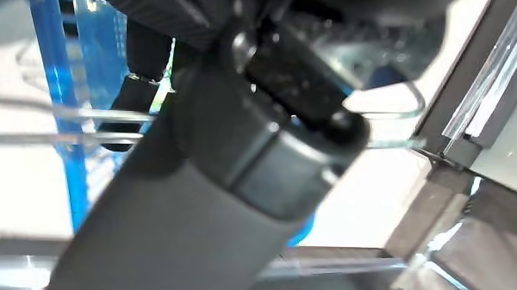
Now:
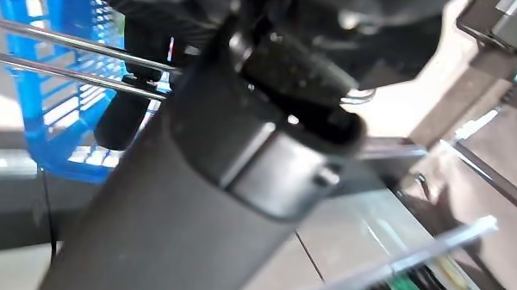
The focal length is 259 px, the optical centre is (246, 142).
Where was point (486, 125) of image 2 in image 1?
[454, 237]
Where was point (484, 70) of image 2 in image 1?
[441, 184]
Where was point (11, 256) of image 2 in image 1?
out of view
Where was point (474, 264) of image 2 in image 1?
out of view
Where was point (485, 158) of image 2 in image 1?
[462, 273]
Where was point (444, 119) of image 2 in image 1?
[414, 230]
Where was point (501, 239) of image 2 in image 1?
out of view
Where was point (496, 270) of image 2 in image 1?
out of view
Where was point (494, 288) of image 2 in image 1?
out of view
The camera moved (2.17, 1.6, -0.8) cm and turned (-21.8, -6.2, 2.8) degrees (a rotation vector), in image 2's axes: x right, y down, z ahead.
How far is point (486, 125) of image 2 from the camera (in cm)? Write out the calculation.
In image 1: (454, 237)
Lens distortion: small
Without the rotation = (454, 237) rotated by (21.8, 6.2, -2.8) degrees = (492, 127)
Disparity in x = 492 − 486 = 6 px, too small to triangulate
Depth ≈ 125.0 cm
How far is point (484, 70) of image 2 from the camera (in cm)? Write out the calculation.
In image 1: (441, 184)
Lens distortion: small
Without the rotation = (441, 184) rotated by (21.8, 6.2, -2.8) degrees = (493, 72)
Disparity in x = 493 − 484 = 9 px, too small to triangulate
Depth ≈ 111.3 cm
